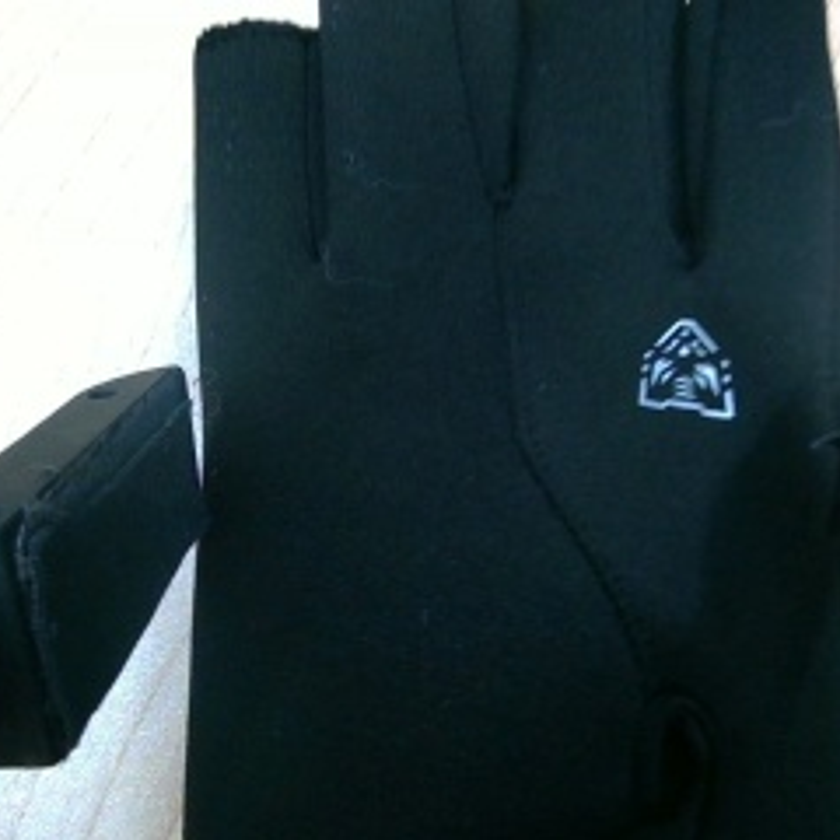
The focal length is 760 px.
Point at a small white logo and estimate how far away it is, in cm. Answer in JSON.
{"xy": [691, 372], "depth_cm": 11.2}
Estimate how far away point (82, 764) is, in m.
0.112
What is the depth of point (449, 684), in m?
0.100
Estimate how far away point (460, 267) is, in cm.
11.9
